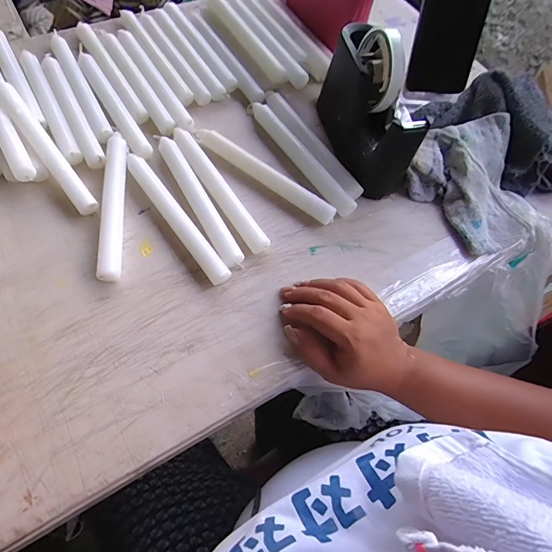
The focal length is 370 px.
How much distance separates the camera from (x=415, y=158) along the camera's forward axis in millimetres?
450

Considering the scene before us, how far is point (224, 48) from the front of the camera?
0.525 meters

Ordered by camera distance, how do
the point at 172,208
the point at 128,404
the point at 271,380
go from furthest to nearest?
the point at 172,208 > the point at 271,380 > the point at 128,404

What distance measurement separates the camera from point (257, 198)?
44.7 cm

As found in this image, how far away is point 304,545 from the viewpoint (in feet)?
0.734

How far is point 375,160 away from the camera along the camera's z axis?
0.437m

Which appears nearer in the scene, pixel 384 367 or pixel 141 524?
pixel 384 367

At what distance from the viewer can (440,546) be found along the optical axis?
0.154 meters

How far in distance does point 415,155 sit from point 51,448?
472mm

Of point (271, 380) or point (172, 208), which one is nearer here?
point (271, 380)

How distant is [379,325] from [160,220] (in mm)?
251

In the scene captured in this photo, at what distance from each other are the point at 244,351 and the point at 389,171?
27.1 cm

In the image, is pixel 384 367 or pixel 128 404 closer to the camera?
pixel 128 404

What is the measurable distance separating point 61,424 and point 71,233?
19.2 centimetres

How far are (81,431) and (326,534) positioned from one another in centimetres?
20.8

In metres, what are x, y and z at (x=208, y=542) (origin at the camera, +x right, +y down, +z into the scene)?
(-0.075, 0.289, 0.398)

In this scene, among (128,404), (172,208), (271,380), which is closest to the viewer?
(128,404)

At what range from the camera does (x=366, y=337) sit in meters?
0.336

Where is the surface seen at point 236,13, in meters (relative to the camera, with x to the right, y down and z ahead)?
(-0.060, -0.379, 0.533)

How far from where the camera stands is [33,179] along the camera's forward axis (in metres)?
0.389

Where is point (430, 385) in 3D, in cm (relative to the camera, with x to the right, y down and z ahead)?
(14.5, 10.5, 37.0)

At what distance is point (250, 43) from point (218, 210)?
0.272 m

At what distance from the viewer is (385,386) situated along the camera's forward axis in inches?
14.44
